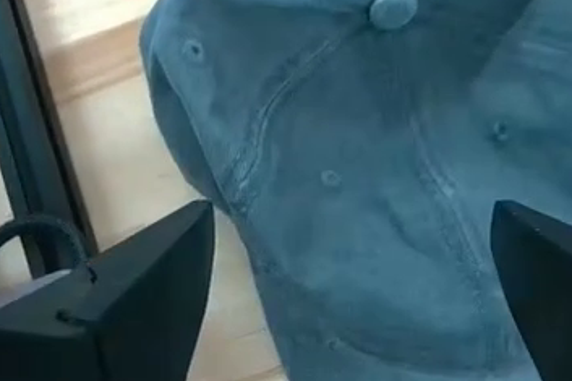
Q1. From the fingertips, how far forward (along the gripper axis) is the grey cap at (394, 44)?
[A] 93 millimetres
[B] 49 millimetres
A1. [A] 93 millimetres

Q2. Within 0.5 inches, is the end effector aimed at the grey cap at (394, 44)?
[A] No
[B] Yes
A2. [A] No

